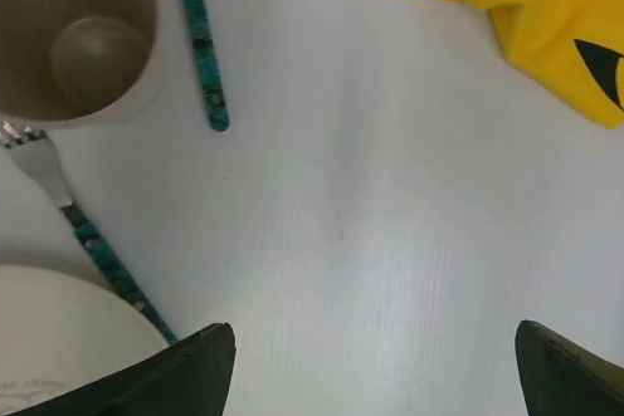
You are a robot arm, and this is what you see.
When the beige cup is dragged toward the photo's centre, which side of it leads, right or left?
Right
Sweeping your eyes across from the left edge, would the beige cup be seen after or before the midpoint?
Before
